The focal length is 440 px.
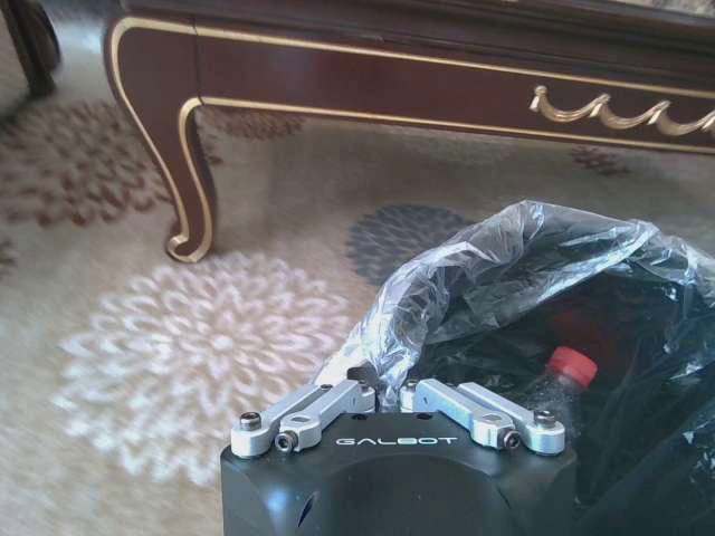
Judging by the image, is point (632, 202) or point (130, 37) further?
point (632, 202)

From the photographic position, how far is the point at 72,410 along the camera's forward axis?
59.5 centimetres

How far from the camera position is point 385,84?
25.45 inches

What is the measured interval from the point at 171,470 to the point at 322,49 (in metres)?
0.592

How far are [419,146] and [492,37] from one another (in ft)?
2.429

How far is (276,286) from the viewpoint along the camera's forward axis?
2.704 feet

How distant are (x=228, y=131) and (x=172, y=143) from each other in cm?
61.4

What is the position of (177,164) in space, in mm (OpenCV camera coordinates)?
(-292, -176, 703)

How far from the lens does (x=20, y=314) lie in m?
0.694

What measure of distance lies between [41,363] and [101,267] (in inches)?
8.33

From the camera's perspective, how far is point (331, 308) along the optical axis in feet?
2.636

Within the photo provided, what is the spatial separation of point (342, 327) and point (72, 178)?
28.26 inches

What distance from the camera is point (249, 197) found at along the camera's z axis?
3.356 feet

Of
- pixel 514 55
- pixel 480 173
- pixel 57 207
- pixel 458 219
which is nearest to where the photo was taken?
pixel 514 55

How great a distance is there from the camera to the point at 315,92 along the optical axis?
25.34 inches

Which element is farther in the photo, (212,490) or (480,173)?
(480,173)

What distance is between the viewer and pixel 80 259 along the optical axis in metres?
0.801

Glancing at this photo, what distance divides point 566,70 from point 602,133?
14.8 cm

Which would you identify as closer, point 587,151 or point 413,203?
point 413,203

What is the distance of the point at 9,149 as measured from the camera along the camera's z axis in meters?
1.022

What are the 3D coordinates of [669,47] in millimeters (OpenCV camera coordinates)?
(461, -338, 649)

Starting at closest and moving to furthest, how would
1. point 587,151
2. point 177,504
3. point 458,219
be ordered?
1. point 177,504
2. point 458,219
3. point 587,151

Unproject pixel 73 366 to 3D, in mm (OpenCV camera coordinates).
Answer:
(-421, 136, 643)
